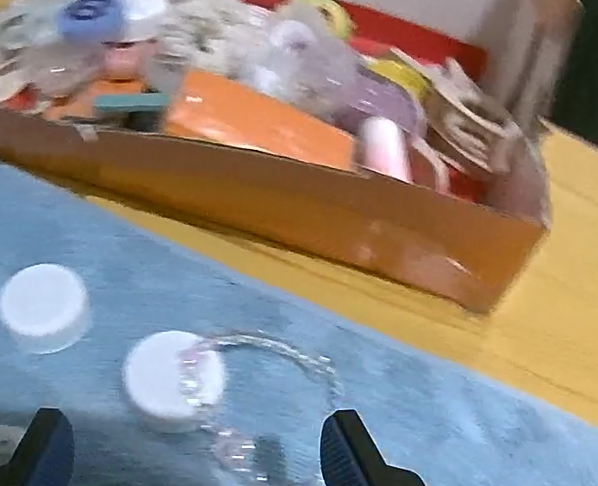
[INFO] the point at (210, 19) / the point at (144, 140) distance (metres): 0.080
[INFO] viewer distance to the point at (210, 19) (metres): 0.223
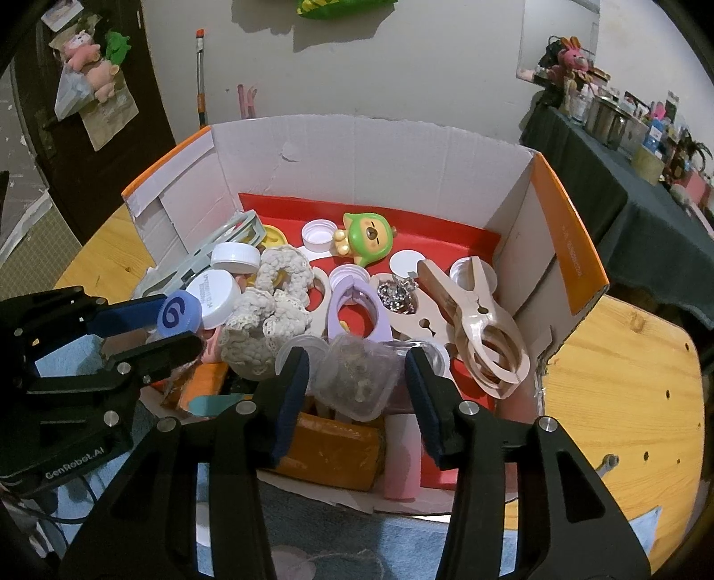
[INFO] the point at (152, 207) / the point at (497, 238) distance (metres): 0.286
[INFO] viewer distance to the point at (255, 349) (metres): 0.133
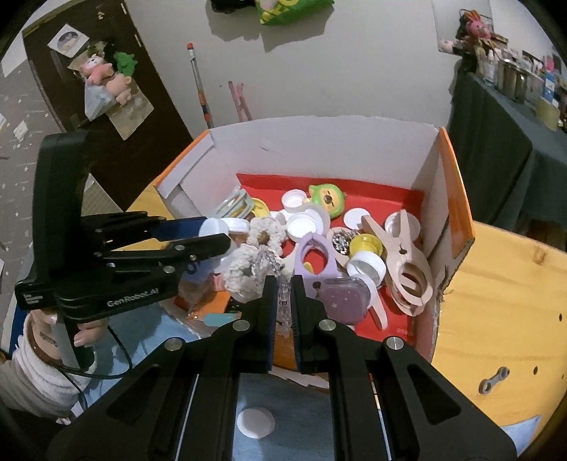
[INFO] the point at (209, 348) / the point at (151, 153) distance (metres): 1.672
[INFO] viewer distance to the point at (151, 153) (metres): 1.328
